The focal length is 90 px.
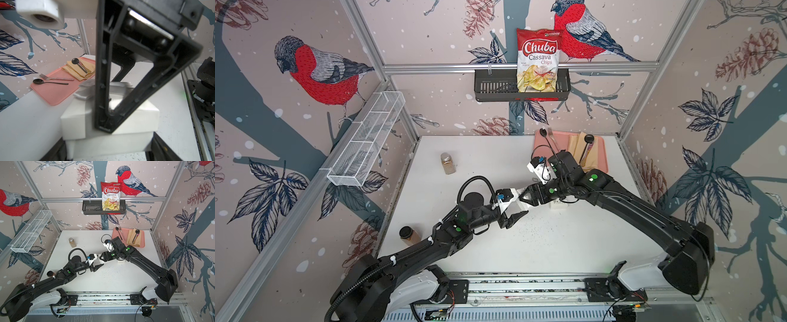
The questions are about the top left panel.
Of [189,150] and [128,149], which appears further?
[189,150]

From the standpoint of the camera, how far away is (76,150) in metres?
0.074

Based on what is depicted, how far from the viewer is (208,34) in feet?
1.505

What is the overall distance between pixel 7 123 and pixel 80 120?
19.03 inches

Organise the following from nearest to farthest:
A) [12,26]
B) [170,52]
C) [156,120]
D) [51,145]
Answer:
1. [170,52]
2. [156,120]
3. [51,145]
4. [12,26]

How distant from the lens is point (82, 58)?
72.1cm

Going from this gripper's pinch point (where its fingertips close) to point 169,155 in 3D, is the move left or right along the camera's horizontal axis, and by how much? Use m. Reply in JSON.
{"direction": "right", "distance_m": 0.038}

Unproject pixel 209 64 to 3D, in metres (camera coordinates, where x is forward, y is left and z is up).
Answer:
(0.267, -0.311, 0.046)

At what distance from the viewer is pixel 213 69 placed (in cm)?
25.8

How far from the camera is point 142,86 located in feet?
0.209

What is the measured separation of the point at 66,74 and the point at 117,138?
0.570 metres

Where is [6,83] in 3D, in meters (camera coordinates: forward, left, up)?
(0.435, 0.471, -0.013)

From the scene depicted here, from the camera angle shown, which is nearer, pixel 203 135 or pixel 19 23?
pixel 203 135

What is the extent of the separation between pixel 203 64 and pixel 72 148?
407 millimetres

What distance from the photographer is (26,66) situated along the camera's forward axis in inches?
19.42

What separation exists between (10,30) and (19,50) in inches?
3.25

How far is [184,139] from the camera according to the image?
25.3 centimetres

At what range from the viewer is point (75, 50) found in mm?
766

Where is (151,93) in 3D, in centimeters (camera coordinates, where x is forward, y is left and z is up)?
(6.1, -3.0, -0.9)

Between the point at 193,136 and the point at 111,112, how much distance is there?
0.336 m

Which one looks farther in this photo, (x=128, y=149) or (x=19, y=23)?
(x=19, y=23)

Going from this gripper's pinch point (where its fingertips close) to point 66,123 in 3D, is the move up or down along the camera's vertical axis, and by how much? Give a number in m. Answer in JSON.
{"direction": "up", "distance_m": 0.020}

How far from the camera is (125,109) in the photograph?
0.065 metres

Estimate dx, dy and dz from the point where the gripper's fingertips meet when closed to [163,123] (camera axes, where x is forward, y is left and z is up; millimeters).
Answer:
(196, -181, -82)

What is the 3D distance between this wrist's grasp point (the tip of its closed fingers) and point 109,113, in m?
0.042

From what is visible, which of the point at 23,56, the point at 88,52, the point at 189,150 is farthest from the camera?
the point at 88,52

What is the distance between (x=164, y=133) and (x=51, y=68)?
0.678 metres
